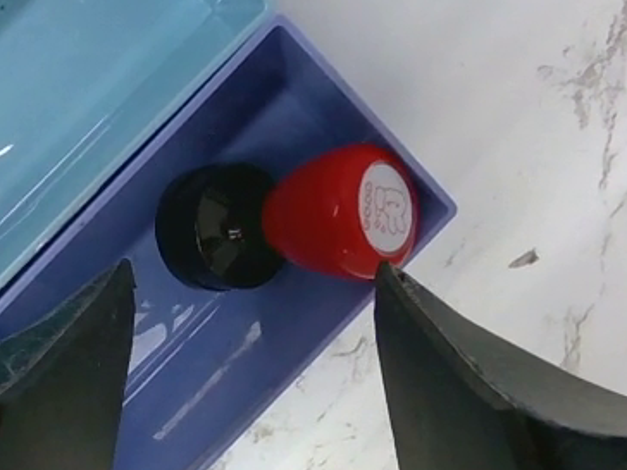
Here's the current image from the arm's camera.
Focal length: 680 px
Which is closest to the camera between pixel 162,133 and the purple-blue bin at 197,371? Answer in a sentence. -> Pixel 162,133 is closest.
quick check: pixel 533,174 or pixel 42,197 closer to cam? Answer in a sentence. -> Pretty sure it's pixel 42,197.
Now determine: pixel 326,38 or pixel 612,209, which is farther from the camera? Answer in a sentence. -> I think pixel 612,209.
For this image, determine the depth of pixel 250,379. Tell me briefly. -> Approximately 20.1cm.
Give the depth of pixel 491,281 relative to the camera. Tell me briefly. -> Estimated at 28.3cm.
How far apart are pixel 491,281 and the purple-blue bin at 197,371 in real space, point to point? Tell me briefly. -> roughly 12.8cm
